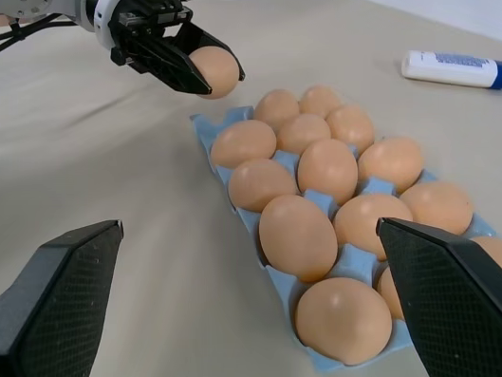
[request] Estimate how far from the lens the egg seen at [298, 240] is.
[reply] Depth: 21.1 cm.
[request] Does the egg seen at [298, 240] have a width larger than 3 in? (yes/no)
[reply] No
